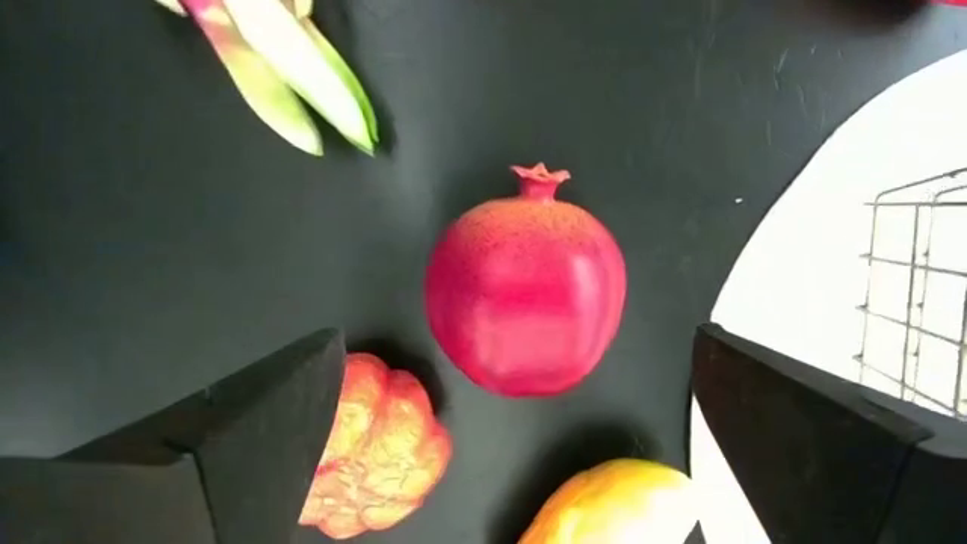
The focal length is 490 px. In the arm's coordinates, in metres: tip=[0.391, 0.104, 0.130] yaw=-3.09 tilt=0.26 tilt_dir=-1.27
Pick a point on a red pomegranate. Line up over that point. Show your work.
Red pomegranate: at (526, 290)
Spot straight below the gripper: (523, 302)
Gap right in the image ≈ 0.001 m
Gap up in the image ≈ 0.004 m
Image right, in the arm's axes = (cos(yaw), sin(yaw)) = (cos(-3.09), sin(-3.09)) = (-0.999, -0.052)
Image up, in the arm's axes = (-sin(yaw), cos(yaw)) = (0.052, -0.999)
Move = gap right · image right + gap up · image up = 0.001 · (-0.999, -0.052) + 0.004 · (0.052, -0.999) = (-0.001, -0.004) m
Target = tip + move = (0.391, 0.104) + (-0.001, -0.004) = (0.390, 0.100) m
Length of the move = √((-0.001)² + (-0.004)²) = 0.004 m
Lined up already (within 0.02 m)? 0.004 < 0.02, so yes
